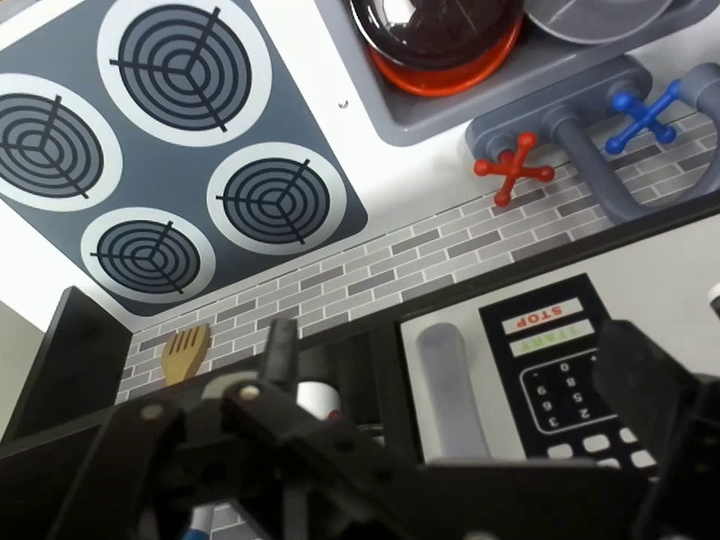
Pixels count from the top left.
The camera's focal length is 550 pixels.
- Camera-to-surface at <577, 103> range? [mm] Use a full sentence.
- The distance from the camera to the surface at <577, 103> is 402 millimeters.
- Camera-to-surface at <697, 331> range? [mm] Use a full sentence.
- The distance from the camera to the surface at <697, 331> is 206 millimeters.
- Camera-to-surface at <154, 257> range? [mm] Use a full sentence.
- The distance from the camera to the surface at <154, 257> is 498 millimeters.
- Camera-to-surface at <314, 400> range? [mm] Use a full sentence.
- The distance from the camera to the surface at <314, 400> is 282 millimeters.
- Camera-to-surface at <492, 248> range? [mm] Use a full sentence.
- The distance from the camera to the surface at <492, 248> is 438 millimeters.
